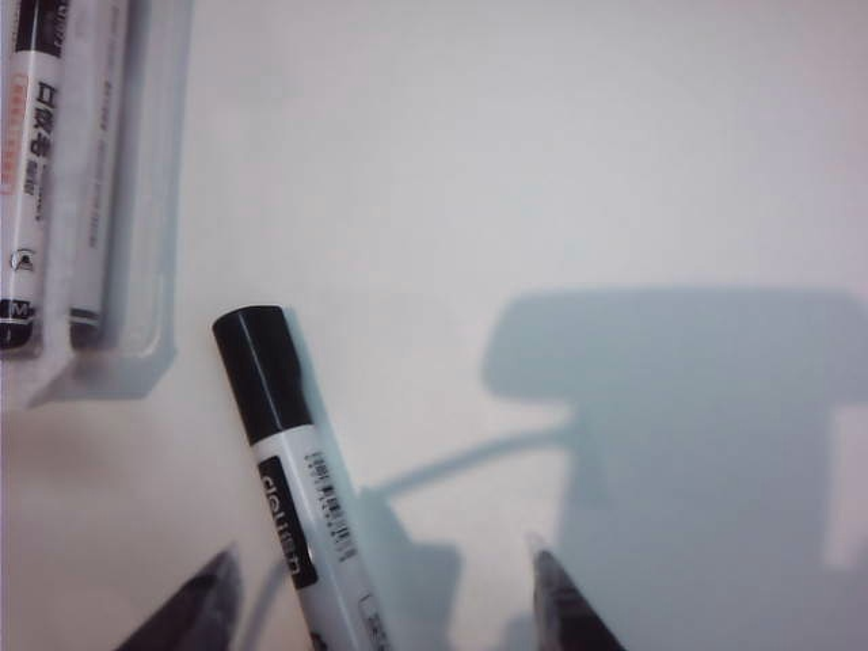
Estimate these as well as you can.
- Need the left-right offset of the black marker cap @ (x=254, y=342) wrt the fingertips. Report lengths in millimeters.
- It's 35 millimeters to the left.
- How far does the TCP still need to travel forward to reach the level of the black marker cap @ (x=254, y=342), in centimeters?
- 5.5 centimeters.
